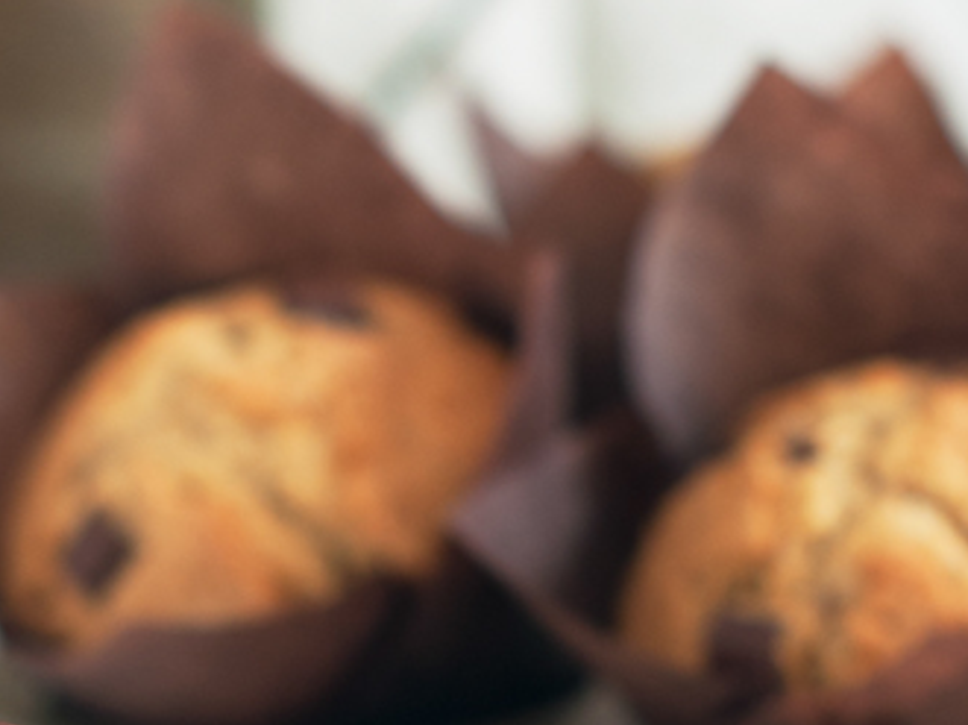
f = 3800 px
**Question:** Quick sanity check: the blurred background muffin at pixel (247, 456) more than 90 cm out from the camera? Write 1 for yes and 0 for no.
**Answer:** 0

**Question:** What's the range from the camera to the spot at pixel (385, 268), in cm? A rough figure will do.
**Answer:** Measured from the camera, the spot at pixel (385, 268) is 50 cm away.

**Question:** Can you estimate how far the blurred background muffin at pixel (247, 456) is from the spot at pixel (139, 550), in cm? A rough figure will do.
**Answer:** The distance separating the spot at pixel (139, 550) and the blurred background muffin at pixel (247, 456) is roughly 2 cm.

**Question:** How far does the camera sit from the spot at pixel (92, 330), in cm? A rough figure will do.
**Answer:** The photo places the spot at pixel (92, 330) at a depth of 52 cm.

**Question:** Looking at this photo, what's the depth of the spot at pixel (796, 256), in cm? A rough figure will do.
**Answer:** The estimated depth of the spot at pixel (796, 256) from the camera is 46 cm.

